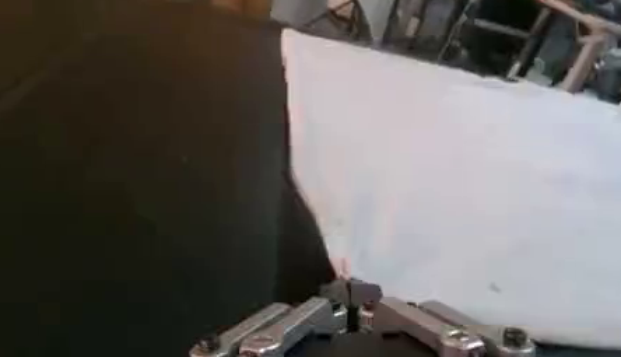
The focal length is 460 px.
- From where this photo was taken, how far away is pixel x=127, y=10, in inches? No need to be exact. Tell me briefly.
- 23 inches from the camera.
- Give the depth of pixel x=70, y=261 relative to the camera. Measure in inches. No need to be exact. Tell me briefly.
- Somewhere near 10 inches.
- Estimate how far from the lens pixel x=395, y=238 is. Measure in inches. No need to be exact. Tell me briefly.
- Around 12 inches.
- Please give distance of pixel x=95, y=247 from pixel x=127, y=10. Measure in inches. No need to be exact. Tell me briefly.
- Somewhere around 16 inches.
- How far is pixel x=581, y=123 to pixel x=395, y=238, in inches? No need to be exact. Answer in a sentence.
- I get 16 inches.
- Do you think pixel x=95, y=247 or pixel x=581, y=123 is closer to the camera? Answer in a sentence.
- It's pixel x=95, y=247.
